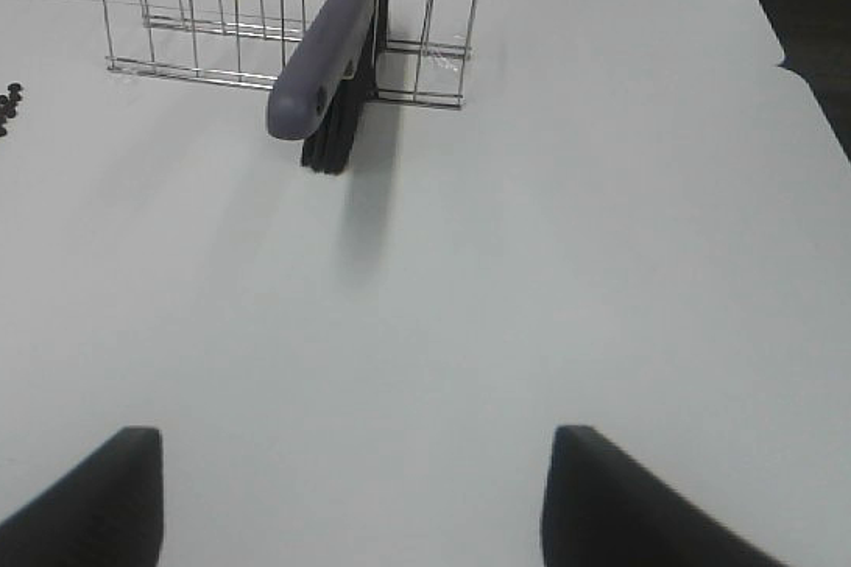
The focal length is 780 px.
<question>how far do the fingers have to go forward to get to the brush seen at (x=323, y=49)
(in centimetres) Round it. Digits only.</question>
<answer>38</answer>
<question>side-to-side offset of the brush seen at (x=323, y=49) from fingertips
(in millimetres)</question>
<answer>10 to the left</answer>
